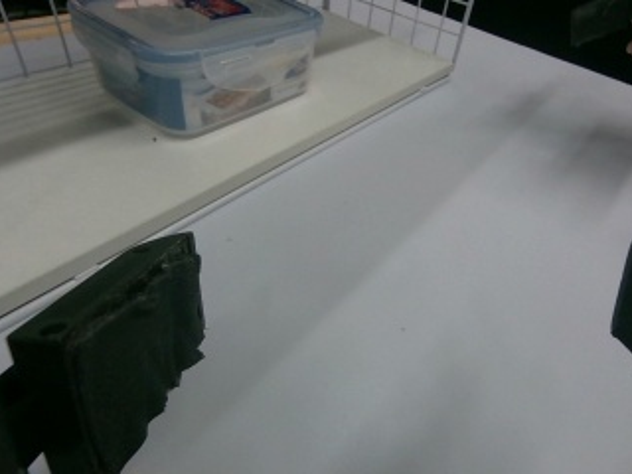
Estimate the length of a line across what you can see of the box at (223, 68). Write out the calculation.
True span ≈ 12.3 cm
Opposite edges: (95, 68), (309, 68)
Span in pixels = 309 − 95 = 214 px
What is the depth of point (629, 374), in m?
0.19
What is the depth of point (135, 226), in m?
0.19
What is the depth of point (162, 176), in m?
0.22
